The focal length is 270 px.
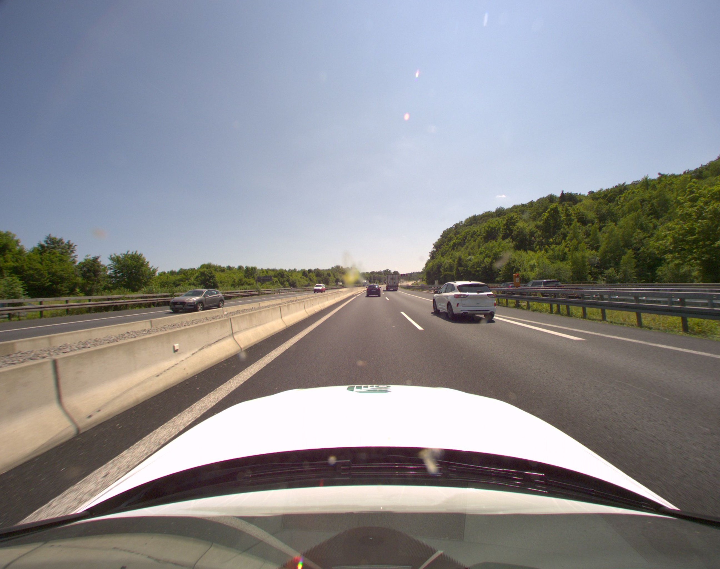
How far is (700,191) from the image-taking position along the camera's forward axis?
91.5 feet

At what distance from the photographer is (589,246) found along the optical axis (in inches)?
2225

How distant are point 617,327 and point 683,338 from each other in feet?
6.12

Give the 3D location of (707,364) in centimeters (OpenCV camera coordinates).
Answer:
(616, 145, 484)

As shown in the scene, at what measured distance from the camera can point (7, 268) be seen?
3111cm

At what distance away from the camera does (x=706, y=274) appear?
2772 cm

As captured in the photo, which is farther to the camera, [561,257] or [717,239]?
[561,257]

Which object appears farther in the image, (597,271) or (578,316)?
(597,271)

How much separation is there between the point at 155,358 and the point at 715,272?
45266mm

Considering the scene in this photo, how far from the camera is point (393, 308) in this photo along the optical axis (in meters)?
17.5

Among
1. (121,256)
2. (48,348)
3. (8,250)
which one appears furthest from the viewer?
(121,256)

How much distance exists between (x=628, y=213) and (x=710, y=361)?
8738cm

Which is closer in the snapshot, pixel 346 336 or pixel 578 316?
pixel 346 336

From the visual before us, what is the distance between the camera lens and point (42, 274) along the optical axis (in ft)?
109

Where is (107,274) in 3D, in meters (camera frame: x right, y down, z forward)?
(-38.93, -1.18, 40.73)

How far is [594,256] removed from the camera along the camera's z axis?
191ft

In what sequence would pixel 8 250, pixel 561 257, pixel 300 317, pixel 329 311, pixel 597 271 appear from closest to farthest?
pixel 300 317
pixel 329 311
pixel 8 250
pixel 597 271
pixel 561 257

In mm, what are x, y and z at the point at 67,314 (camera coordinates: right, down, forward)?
(-19011, 1980, 17206)

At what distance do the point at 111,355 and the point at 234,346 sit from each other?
9.36ft

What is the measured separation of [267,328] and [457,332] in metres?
5.92

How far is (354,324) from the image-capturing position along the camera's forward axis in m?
10.4

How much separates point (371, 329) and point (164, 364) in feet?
19.8

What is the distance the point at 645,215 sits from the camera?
197ft
